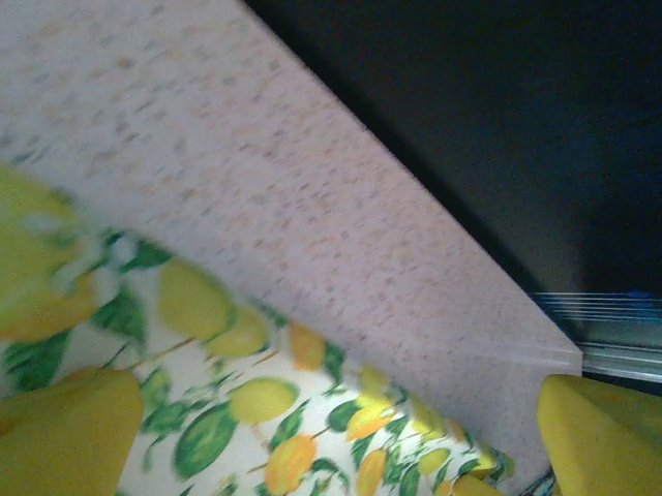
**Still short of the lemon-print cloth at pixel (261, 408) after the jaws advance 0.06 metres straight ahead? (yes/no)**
No

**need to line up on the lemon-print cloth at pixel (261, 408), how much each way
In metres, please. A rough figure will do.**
Left 0.03 metres / down 0.04 metres

